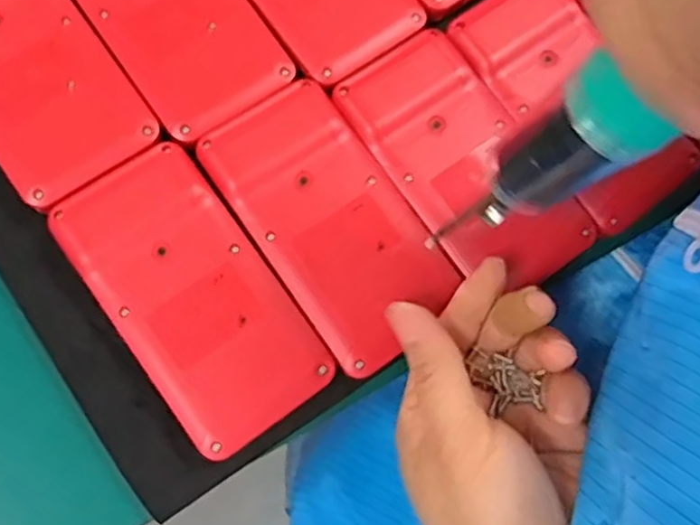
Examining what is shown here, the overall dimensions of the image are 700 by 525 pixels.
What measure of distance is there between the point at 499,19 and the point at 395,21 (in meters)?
0.047

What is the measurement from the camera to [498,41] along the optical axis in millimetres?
309

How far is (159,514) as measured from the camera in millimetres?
267

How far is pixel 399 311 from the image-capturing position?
0.254m

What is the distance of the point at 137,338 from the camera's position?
264 mm

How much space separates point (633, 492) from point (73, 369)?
210mm

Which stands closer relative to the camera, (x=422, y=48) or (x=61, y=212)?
(x=61, y=212)

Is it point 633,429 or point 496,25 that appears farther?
point 496,25

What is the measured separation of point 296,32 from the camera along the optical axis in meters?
0.303

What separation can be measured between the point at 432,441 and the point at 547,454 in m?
0.051

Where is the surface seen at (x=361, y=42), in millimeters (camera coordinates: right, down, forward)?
(5, -97, 305)

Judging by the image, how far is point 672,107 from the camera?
14.1cm

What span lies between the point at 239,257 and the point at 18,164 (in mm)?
96

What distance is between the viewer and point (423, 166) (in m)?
0.294

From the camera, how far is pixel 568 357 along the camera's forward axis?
238mm

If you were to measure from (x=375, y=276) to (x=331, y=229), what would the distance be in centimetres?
2.6

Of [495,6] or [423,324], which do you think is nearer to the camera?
[423,324]

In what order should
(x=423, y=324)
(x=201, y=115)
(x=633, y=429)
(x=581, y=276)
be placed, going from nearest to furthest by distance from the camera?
(x=633, y=429) < (x=423, y=324) < (x=201, y=115) < (x=581, y=276)

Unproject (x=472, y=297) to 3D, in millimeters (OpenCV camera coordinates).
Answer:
(46, 13, 259)

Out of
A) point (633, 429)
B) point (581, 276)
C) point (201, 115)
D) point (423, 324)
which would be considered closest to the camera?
point (633, 429)

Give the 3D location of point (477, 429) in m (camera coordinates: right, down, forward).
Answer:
(0.043, 0.056, 0.231)

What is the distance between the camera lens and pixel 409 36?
30.7 cm

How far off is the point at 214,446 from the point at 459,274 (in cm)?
11.9
